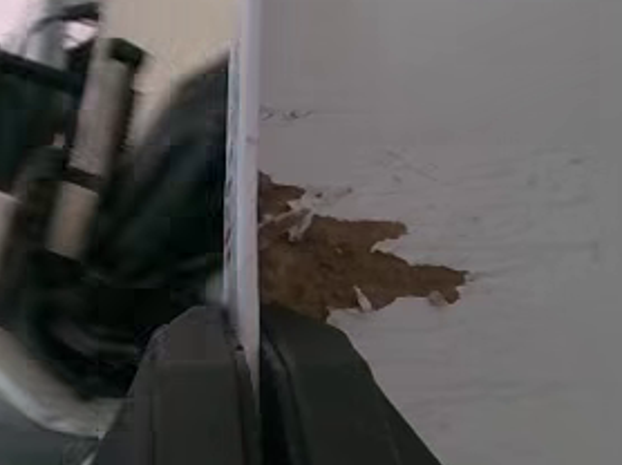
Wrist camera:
**Question:** I'm trying to figure out if the spot at (547, 376) or the spot at (338, 405) is closer to the camera. Which?
**Answer:** the spot at (338, 405)

**Question:** How far from the camera would you say the spot at (542, 10) is? Round it. Spell it out.
**Answer:** fourteen centimetres

**Question:** between the spot at (41, 361) and the spot at (202, 421) which is further from camera
**Answer:** the spot at (41, 361)

**Question:** camera to the spot at (614, 121) distance pls
Round it. Spell it out.
**Answer:** fourteen centimetres

**Question:** Can you tell how far the spot at (609, 97) is from the camera? Round it. Spell it out.
**Answer:** fourteen centimetres

